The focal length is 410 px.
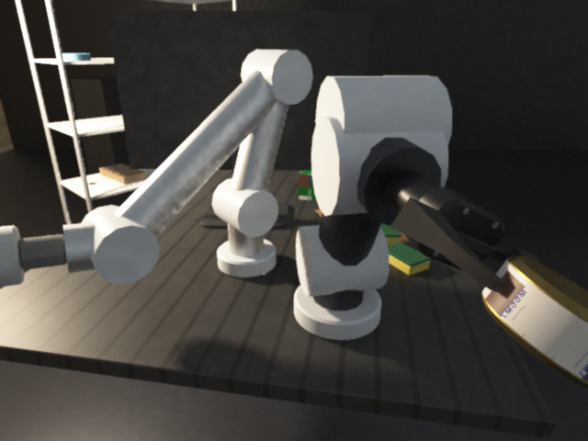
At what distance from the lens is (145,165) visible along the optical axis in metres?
1.03

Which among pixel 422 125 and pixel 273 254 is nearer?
pixel 422 125

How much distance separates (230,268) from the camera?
0.80 meters

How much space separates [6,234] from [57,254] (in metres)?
0.06

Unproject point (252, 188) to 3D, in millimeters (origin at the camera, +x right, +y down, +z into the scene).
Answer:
(-77, -59, 760)

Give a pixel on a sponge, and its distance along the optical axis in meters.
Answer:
(407, 258), 0.823 meters

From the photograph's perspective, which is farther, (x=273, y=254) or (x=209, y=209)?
(x=209, y=209)

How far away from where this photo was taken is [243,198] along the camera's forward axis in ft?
2.42

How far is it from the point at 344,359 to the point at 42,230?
2.54 m

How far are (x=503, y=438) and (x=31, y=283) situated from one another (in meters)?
1.31

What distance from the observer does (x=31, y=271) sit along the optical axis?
32.11 inches

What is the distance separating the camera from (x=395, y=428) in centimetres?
124.1

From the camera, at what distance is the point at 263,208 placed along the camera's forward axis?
0.77 meters

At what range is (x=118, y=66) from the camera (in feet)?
3.09

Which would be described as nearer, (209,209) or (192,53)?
(192,53)

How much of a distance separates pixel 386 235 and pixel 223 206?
1.176 ft

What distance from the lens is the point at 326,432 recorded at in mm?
1228

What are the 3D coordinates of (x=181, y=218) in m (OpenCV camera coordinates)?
(-0.293, -0.006, 1.071)
